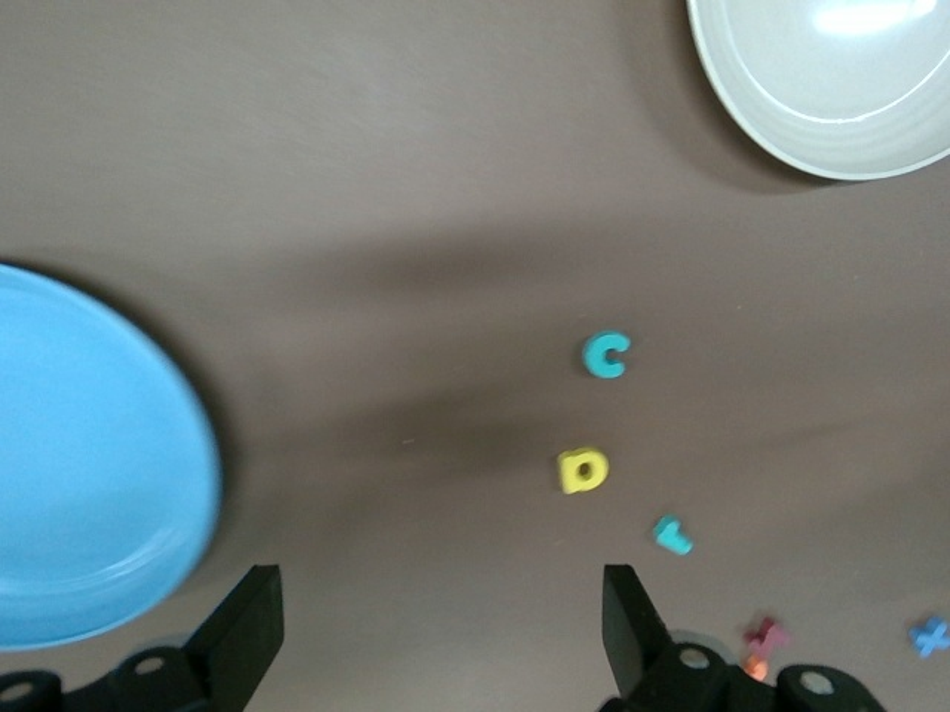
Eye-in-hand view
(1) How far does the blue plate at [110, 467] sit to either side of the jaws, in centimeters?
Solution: 17.6 to the left
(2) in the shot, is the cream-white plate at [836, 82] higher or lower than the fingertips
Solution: higher
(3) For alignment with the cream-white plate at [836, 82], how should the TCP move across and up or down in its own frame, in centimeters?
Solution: 19.1 to the right; 19.2 up
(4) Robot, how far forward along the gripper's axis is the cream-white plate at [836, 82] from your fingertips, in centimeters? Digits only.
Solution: 14.2
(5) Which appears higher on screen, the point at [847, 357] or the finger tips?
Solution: the point at [847, 357]
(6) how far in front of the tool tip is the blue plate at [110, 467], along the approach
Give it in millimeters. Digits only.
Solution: 123
